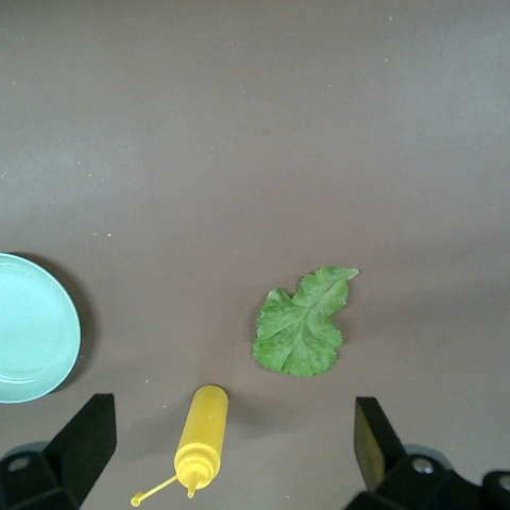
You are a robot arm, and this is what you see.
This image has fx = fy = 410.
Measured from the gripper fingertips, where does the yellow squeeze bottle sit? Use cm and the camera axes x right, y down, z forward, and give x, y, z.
[-5.6, 13.5, 25.8]

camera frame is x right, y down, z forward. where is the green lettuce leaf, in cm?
[4.1, 11.2, 53.5]

